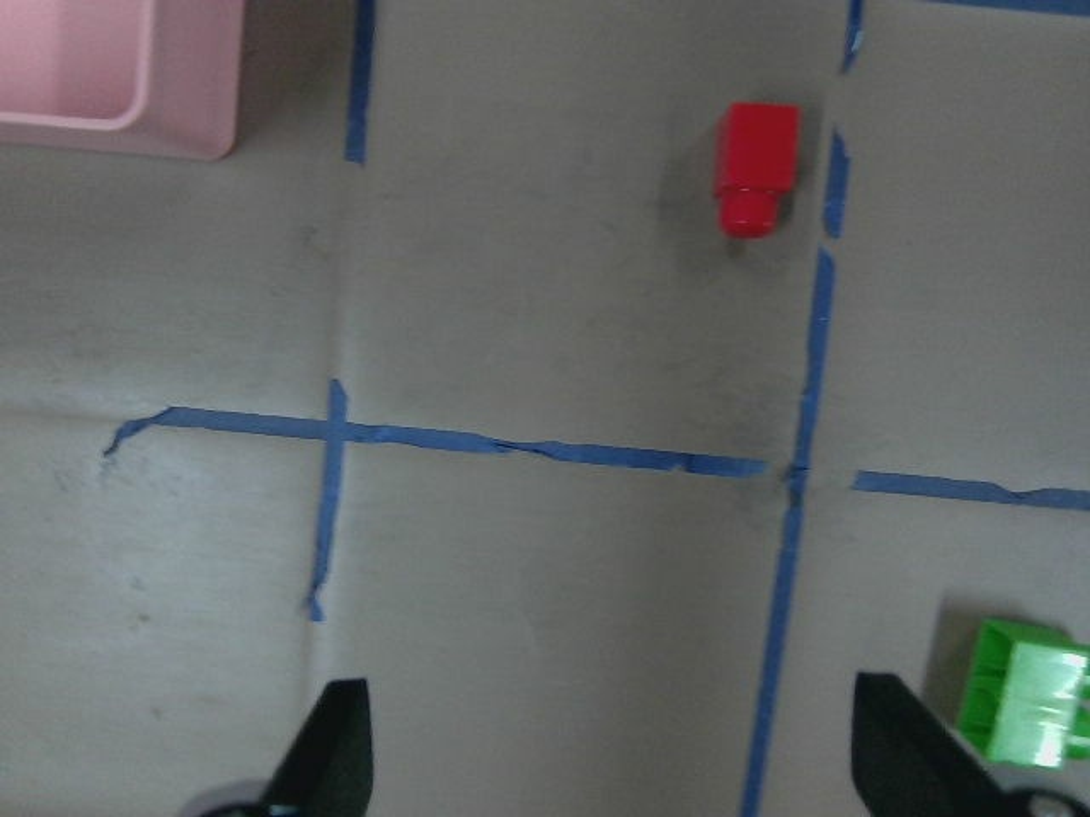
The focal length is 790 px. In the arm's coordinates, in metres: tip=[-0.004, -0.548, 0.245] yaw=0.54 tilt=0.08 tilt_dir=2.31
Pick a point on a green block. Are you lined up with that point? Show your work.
Green block: pixel (1024, 715)
Spot straight below the gripper: (581, 505)
Offset right in the image ≈ 0.211 m
Offset up in the image ≈ -0.102 m
Image right, in the arm's axes = (cos(yaw), sin(yaw)) = (cos(0.54), sin(0.54)) = (0.858, 0.514)
Image up, in the arm's axes = (-sin(yaw), cos(yaw)) = (-0.514, 0.858)
Move = offset right × image right + offset up × image up = 0.211 × (0.858, 0.514) + (-0.102) × (-0.514, 0.858) = (0.233, 0.021) m
Target = tip + move = (-0.004, -0.548) + (0.233, 0.021) = (0.229, -0.527) m
Distance to move = √(0.233² + 0.021²) = 0.234 m
Lined up (within 0.02 m)? 0.234 ≥ 0.02, so no
